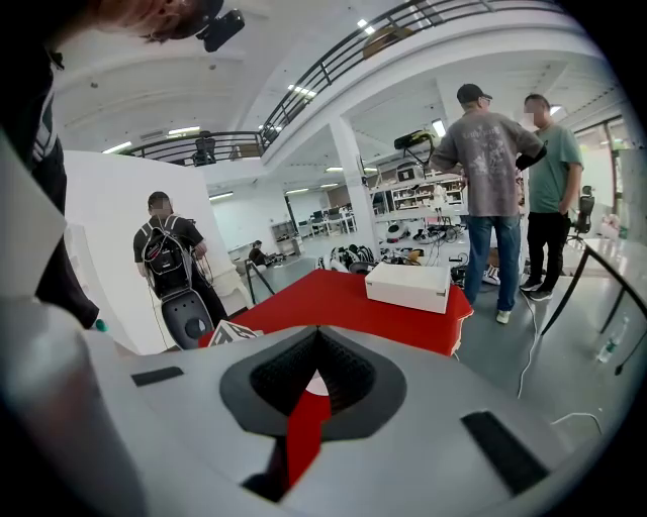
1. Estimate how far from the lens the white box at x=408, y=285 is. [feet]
1.3
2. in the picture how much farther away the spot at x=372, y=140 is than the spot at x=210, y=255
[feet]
5.6
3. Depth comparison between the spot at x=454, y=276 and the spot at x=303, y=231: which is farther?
spot at x=303, y=231
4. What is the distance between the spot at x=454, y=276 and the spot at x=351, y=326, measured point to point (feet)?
6.0
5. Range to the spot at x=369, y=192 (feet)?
6.9
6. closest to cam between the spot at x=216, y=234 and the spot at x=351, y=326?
spot at x=351, y=326
